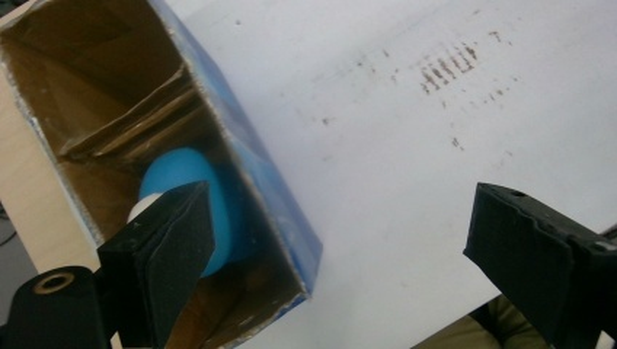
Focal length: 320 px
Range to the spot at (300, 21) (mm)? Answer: Looks like 363 mm.
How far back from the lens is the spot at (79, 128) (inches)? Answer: That's 9.0 in.
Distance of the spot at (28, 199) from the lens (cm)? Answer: It's about 38.7 cm away.
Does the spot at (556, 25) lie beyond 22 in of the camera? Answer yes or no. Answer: no
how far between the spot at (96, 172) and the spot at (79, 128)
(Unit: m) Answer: Around 0.039 m.
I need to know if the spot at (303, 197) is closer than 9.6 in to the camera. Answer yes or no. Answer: no
